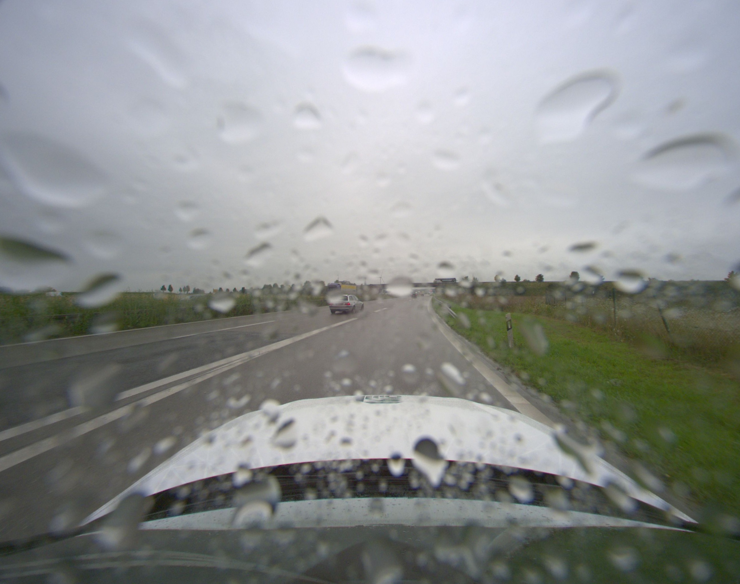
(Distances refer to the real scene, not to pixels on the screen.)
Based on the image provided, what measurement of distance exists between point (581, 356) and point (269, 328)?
10547 mm

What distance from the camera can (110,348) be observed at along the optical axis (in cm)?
745

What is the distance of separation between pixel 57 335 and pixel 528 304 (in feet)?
90.3

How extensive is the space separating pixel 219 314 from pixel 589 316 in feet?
66.7

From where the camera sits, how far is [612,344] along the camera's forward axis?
28.4 feet

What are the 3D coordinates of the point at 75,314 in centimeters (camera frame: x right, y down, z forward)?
(-1130, 89, 1043)

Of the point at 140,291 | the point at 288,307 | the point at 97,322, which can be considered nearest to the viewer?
the point at 97,322

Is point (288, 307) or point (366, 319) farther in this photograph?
point (288, 307)

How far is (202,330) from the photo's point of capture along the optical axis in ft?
36.1

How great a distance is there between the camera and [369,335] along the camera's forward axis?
32.2 ft

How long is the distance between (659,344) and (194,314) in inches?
763

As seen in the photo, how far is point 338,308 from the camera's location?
18.4 m

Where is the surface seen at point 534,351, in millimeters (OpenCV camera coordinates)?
(4078, 1552, 7081)

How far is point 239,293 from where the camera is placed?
68.8 feet

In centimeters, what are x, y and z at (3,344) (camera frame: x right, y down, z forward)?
(-1109, 159, 827)

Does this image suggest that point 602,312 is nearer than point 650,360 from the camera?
No

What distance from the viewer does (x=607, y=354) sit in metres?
7.24

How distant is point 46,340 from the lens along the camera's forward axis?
8.91m

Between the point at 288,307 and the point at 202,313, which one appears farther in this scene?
the point at 288,307

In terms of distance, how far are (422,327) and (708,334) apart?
320 inches

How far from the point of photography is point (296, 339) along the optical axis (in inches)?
350

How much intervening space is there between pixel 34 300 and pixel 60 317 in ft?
4.33

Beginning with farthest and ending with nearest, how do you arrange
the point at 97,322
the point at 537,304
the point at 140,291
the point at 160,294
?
the point at 537,304 > the point at 160,294 > the point at 140,291 > the point at 97,322
